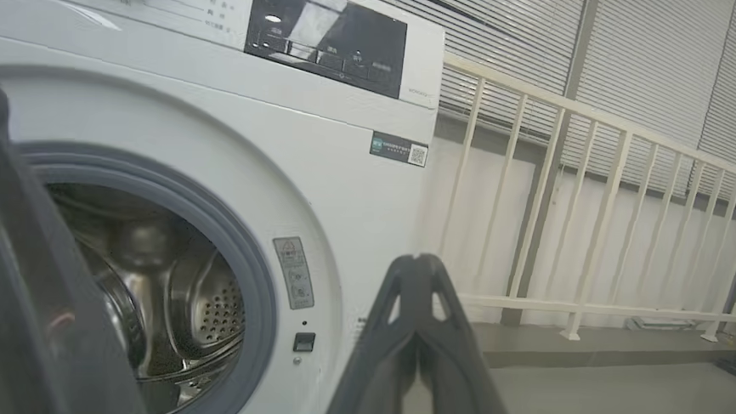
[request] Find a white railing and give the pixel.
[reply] (x=608, y=174)
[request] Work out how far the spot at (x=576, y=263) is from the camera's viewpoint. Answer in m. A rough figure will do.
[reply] Around 1.41 m.
